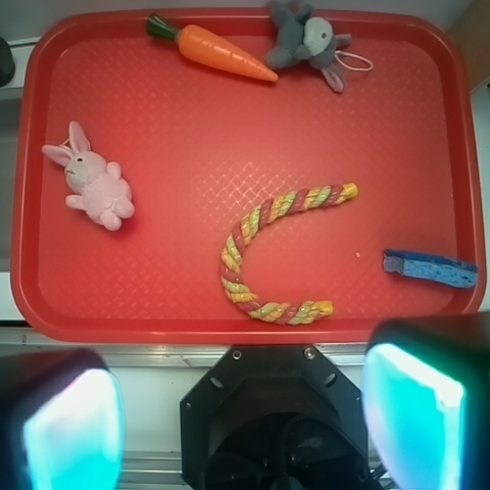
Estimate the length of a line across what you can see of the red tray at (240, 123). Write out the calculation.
True span ≈ 42.6 cm
Edge pixels: (17, 176), (478, 178)
Span in pixels = √((478 − 17)² + (178 − 176)²) = 461 px
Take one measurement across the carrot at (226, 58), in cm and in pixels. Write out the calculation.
True span ≈ 13.3 cm
Edge pixels: (147, 21), (274, 81)
Span in pixels = √((274 − 147)² + (81 − 21)²) = 140 px
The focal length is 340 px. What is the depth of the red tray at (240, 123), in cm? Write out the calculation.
Distance = focal length × true span / span in pixels = 340 × 42.6 / 461 = 31.4 cm
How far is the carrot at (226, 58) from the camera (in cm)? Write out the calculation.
Distance = focal length × true span / span in pixels = 340 × 13.3 / 140 = 32.3 cm
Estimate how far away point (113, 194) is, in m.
0.288
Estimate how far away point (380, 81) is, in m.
0.322
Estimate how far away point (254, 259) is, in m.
0.305
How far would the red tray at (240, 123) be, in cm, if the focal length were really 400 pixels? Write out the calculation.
Distance = focal length × true span / span in pixels = 400 × 42.6 / 461 = 37.0 cm
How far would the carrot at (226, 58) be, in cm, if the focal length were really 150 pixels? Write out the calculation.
Distance = focal length × true span / span in pixels = 150 × 13.3 / 140 = 14.2 cm
